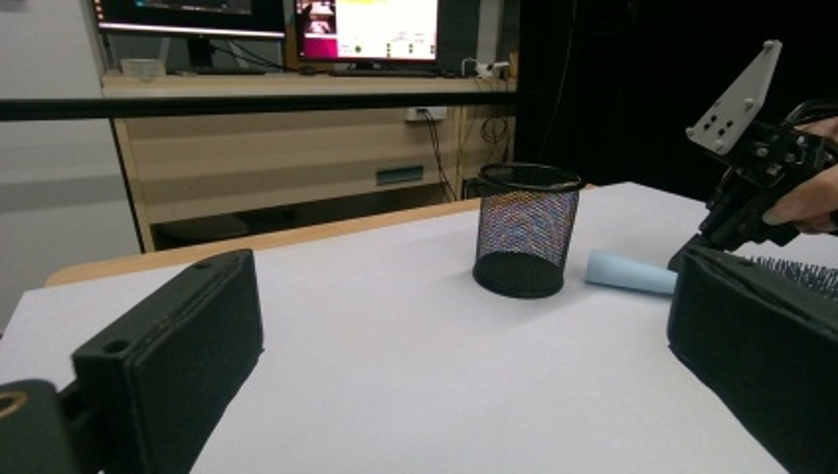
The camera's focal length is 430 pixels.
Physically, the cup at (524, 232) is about 12.4 cm in length.
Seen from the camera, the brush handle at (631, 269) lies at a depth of 37.6 cm.
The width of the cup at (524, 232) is 7.8 cm.
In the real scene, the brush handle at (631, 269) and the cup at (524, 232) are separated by 11.0 cm, point to point.
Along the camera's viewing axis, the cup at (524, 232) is 34.8 cm out.
